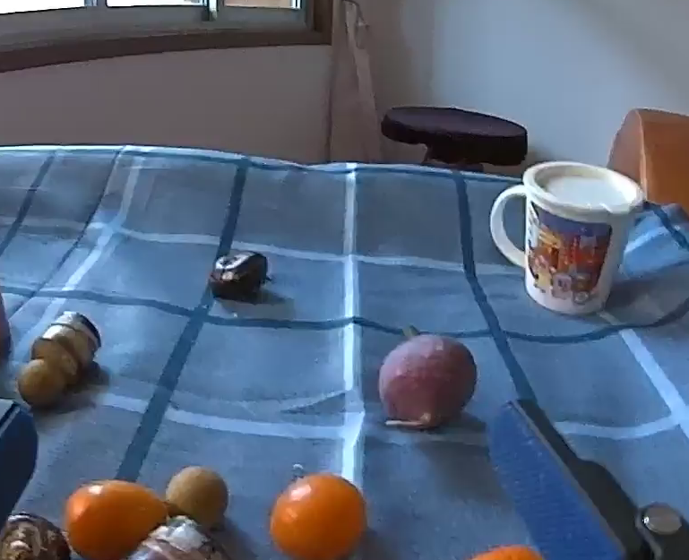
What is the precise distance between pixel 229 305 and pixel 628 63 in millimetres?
2350

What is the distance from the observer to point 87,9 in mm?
1339

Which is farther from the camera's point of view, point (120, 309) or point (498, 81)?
point (498, 81)

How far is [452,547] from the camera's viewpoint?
214 millimetres

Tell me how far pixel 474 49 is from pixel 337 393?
8.117ft

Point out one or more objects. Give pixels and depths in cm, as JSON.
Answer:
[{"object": "checked tablecloth", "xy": [366, 259], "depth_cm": 45.7}]

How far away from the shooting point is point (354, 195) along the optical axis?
0.493m

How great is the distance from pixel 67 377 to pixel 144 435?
0.060 meters

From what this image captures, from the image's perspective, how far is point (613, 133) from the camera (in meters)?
2.211

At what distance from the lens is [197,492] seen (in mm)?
205

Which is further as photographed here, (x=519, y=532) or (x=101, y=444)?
(x=101, y=444)

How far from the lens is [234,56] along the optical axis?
1.896 m

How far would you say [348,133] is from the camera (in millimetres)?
2576

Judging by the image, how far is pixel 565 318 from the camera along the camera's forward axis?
406 millimetres

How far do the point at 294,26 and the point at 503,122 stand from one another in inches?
39.14

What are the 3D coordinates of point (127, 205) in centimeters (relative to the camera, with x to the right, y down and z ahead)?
(-19.9, -6.8, 47.5)

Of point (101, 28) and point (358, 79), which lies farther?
point (358, 79)

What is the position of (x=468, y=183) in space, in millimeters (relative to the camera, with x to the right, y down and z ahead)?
(119, -90, 508)
